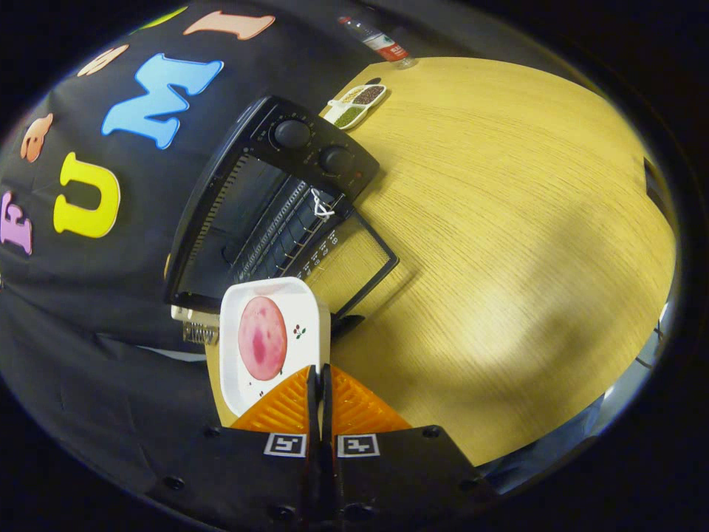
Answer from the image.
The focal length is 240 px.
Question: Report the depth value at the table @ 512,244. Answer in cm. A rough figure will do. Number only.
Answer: 18

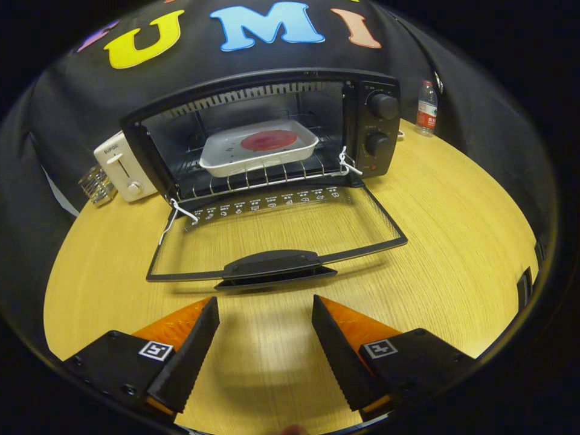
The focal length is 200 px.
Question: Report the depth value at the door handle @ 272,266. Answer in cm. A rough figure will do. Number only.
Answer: 16

